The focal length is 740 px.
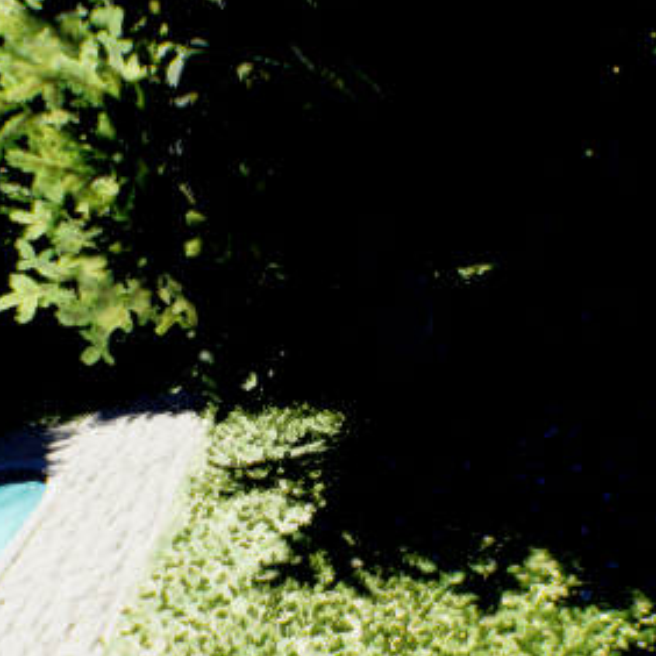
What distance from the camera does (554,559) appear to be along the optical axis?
7097 mm

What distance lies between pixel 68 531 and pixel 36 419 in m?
7.31

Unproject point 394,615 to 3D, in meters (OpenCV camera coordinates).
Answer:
(0.62, 2.77, 6.91)

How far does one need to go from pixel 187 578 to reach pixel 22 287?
4.35 meters

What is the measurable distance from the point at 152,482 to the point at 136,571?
267 cm

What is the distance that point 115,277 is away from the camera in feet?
33.9

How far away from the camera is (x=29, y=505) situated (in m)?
14.7

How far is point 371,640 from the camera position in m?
6.68

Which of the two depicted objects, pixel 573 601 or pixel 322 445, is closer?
pixel 573 601

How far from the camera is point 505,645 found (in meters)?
6.14

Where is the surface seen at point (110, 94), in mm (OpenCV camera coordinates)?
(-2049, -2129, 7076)

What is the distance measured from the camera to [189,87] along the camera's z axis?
29.3 feet

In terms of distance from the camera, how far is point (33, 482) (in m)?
14.4

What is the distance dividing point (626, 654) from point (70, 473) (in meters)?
10.3

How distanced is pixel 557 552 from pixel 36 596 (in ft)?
21.3

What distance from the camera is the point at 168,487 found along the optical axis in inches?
447

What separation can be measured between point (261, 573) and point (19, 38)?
696 centimetres

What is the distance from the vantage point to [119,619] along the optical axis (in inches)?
322

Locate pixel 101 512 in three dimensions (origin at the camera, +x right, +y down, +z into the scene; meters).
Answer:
(-3.55, 2.92, 11.15)
